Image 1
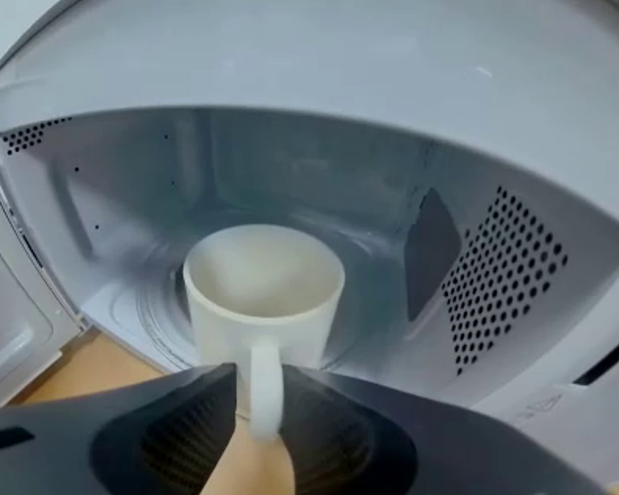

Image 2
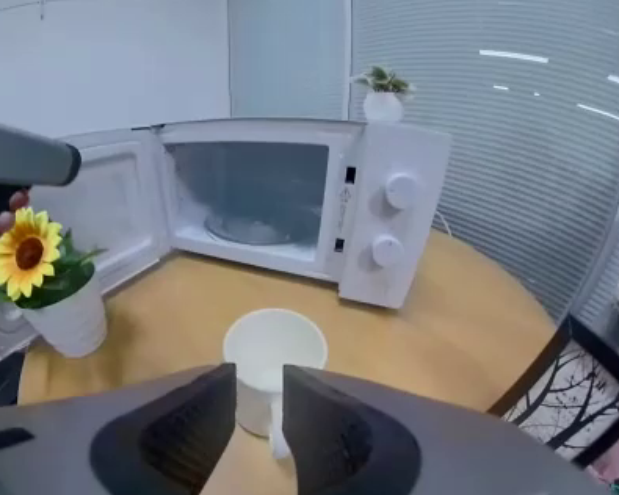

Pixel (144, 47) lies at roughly 43.0 inches from the camera.
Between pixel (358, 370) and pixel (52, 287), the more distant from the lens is pixel (358, 370).
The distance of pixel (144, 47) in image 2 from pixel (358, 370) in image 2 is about 82.4 inches.
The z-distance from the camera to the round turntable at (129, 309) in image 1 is 7.1 inches.
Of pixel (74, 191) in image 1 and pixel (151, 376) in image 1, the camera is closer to pixel (74, 191) in image 1.
